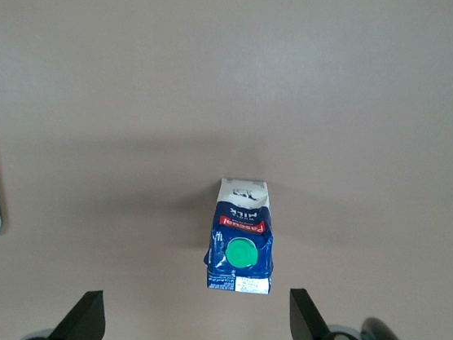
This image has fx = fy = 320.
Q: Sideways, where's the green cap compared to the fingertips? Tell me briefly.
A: Approximately 3.9cm right.
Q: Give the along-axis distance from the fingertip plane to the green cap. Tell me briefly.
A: Looks like 17.4cm.
